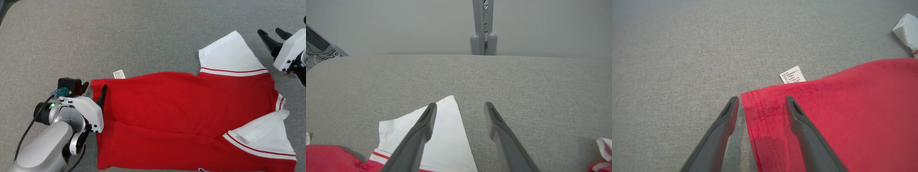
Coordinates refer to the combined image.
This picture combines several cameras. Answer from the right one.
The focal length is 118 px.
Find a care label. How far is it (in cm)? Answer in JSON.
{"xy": [793, 74], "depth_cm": 15.1}
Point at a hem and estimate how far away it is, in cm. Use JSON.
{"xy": [755, 114], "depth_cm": 12.2}
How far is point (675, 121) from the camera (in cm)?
12.5
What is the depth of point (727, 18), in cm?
21.6
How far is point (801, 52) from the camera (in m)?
0.17
